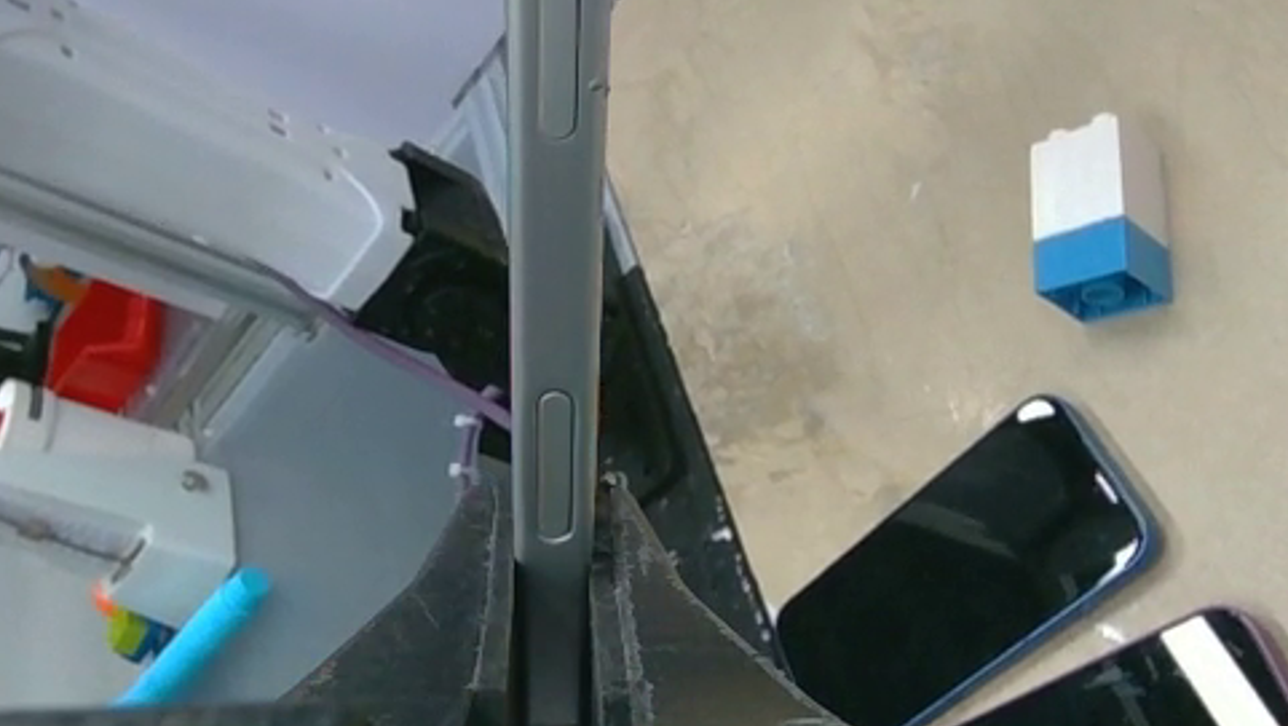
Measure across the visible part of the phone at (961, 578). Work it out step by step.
Real size ≈ 7.0 cm
Opposite edges: (903, 506), (1025, 656)
Apparent size = sqrt((1025 - 903)^2 + (656 - 506)^2) = 193 px
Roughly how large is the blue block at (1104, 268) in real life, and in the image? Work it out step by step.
Real size ≈ 4.3 cm
Opposite edges: (1038, 284), (1168, 253)
Apparent size = sqrt((1168 - 1038)^2 + (284 - 253)^2) = 134 px
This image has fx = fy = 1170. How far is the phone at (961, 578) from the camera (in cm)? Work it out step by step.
Depth = focal length * real size / apparent size = 1170 * 7.0 / 193 = 42.4 cm
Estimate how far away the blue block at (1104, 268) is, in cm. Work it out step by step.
Depth = focal length * real size / apparent size = 1170 * 4.3 / 134 = 37.5 cm
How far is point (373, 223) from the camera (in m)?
0.491
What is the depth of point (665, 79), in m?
0.652
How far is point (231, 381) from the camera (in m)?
1.009
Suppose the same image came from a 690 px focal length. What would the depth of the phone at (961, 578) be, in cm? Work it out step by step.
Depth = focal length * real size / apparent size = 690 * 7.0 / 193 = 25.0 cm
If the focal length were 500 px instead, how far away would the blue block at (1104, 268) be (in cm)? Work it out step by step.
Depth = focal length * real size / apparent size = 500 * 4.3 / 134 = 16.0 cm
